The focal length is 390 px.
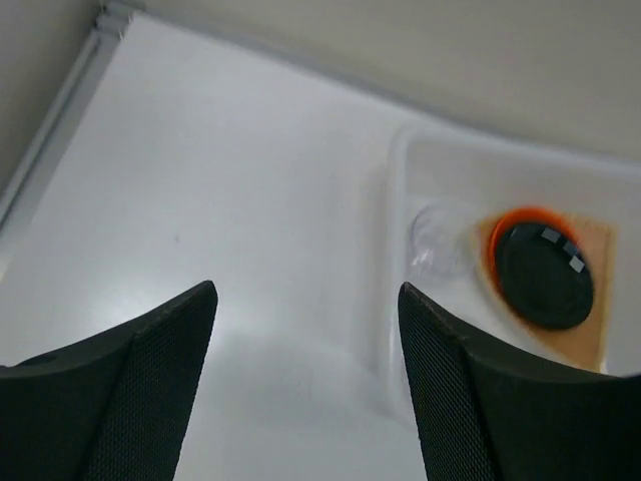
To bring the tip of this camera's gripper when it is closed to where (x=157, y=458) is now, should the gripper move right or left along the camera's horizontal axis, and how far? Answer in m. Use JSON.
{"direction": "left", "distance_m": 0.035}

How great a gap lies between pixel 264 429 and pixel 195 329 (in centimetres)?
34.2

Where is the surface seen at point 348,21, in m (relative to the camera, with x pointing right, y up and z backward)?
(0.033, 0.265, -0.465)

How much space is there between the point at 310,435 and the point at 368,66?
18.27 inches

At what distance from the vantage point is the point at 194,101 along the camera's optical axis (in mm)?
503

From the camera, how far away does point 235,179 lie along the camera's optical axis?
0.487 m

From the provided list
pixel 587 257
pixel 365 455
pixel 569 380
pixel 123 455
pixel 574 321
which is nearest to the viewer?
pixel 569 380

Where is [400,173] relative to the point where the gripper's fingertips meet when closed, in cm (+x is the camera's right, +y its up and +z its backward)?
(8.8, 8.9, -25.4)

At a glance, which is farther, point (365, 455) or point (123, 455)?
point (365, 455)

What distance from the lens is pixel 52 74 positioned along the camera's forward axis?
0.480m

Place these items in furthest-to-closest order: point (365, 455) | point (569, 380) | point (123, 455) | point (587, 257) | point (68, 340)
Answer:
1. point (587, 257)
2. point (365, 455)
3. point (68, 340)
4. point (123, 455)
5. point (569, 380)

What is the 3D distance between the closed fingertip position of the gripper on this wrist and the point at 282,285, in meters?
0.321

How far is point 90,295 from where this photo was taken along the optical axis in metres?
0.420

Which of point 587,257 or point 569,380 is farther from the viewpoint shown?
point 587,257

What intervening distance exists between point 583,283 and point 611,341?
85mm

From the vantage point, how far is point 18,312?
0.402 metres

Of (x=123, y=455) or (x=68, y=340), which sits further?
(x=68, y=340)

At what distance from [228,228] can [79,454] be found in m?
0.410

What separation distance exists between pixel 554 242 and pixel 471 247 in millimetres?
117

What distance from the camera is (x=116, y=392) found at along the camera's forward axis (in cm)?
7.9

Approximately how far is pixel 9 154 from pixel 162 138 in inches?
6.56

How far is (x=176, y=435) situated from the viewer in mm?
112

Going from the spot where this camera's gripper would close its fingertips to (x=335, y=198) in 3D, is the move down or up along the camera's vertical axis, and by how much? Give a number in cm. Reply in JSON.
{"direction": "up", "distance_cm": 7.5}

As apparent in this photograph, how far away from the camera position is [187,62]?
0.515m

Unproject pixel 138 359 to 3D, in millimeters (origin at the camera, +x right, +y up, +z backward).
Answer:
(-41, -26, -89)

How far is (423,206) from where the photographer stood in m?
0.534

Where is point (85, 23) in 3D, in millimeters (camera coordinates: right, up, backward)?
(-305, 287, -506)
